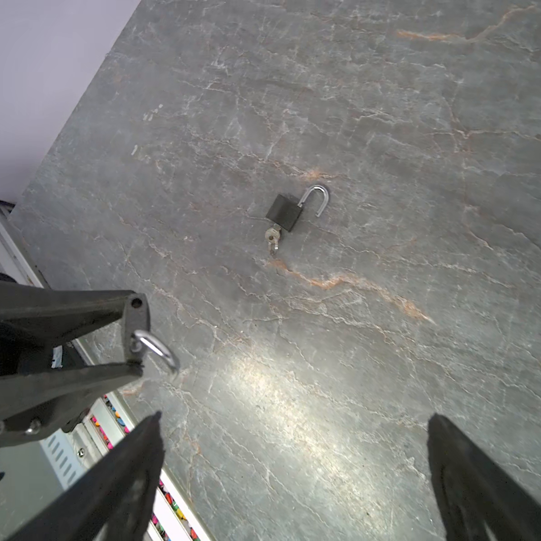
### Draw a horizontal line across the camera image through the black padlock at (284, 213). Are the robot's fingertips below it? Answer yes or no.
yes

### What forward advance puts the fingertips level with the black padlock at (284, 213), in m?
about 0.254 meters

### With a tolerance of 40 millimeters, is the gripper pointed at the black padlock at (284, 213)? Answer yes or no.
yes

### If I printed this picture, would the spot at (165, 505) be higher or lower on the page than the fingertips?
lower

